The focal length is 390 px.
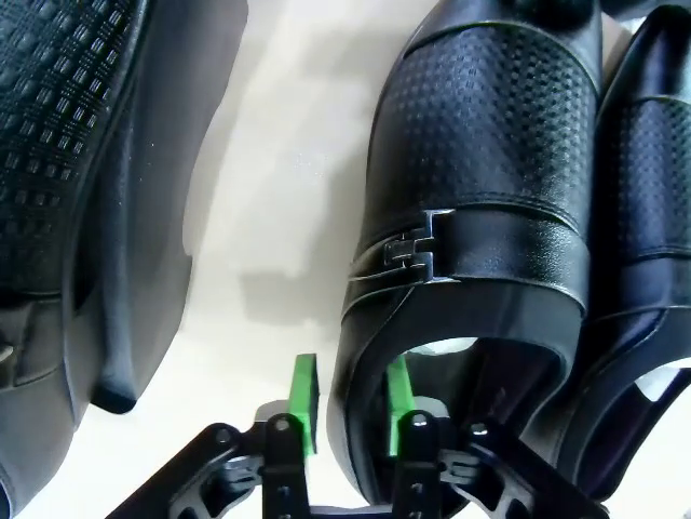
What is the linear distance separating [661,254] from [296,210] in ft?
0.547

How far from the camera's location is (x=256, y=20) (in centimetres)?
15.3

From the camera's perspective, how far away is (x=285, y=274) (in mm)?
200

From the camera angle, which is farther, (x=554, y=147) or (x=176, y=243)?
(x=176, y=243)

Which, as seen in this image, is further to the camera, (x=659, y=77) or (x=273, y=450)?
(x=659, y=77)

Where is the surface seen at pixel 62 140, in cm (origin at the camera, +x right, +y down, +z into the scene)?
(-5.8, -2.6, 6.2)

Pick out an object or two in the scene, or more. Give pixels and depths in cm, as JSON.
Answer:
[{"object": "black strapped shoe", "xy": [486, 162], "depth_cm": 11.3}, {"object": "neighbour shoe", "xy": [648, 216], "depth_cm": 12.9}]

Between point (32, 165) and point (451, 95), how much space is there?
12.4 cm

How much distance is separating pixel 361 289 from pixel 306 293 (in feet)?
0.243

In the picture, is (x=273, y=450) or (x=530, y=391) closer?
(x=273, y=450)

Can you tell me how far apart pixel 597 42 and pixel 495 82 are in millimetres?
66

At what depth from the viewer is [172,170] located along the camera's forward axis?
0.127 meters

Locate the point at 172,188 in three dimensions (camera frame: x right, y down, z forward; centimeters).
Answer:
(-6.3, -2.9, 13.3)

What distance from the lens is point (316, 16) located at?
0.154 metres

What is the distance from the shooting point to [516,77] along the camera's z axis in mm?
116

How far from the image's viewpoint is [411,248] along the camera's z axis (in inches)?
4.62

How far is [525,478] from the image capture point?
80mm

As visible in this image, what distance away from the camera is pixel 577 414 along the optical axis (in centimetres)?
13.9
